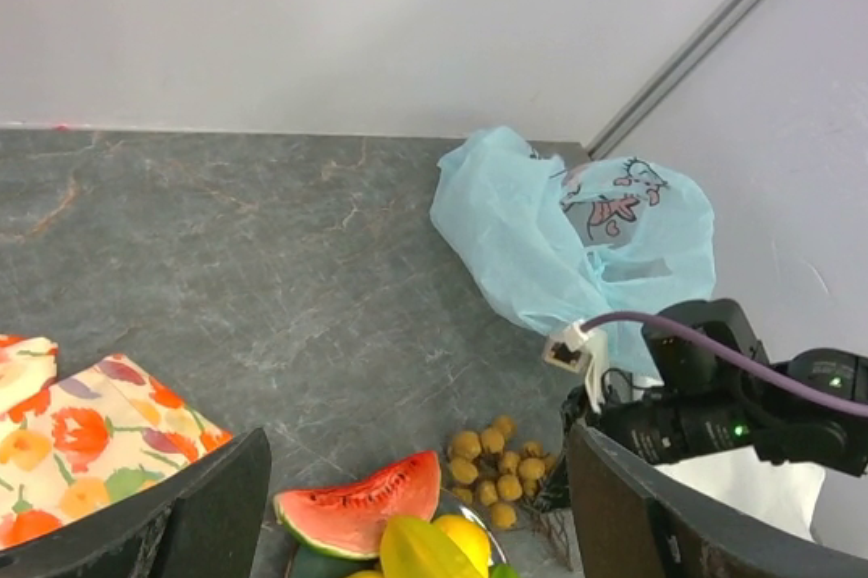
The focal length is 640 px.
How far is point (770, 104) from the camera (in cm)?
83.9
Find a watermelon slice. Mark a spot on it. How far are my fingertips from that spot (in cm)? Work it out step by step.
Where the fingertips would meet: pixel (416, 441), depth ≈ 14.9 cm
Watermelon slice: pixel (340, 520), depth ≈ 47.7 cm
Ahead = object depth - fingertip depth = 47.7 - 14.9 = 32.8 cm
Right of the fingertips ≈ -6.1 cm
Down from the fingertips ≈ 10.1 cm
Total distance = √(ahead² + right² + down²) = √(32.8² + (-6.1)² + 10.1²) = 34.9 cm
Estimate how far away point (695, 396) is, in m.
0.469
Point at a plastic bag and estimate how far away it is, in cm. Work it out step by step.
Location: (563, 246)
Edge pixels: (432, 209), (713, 275)
Apparent size = √((713 - 432)² + (275 - 209)²) = 289 px
True size ≈ 31.6 cm
Depth = focal length · true size / apparent size = 640 · 31.6 / 289 = 70.0 cm
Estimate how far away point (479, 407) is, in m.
0.667
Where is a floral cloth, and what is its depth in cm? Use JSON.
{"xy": [10, 456], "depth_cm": 41.1}
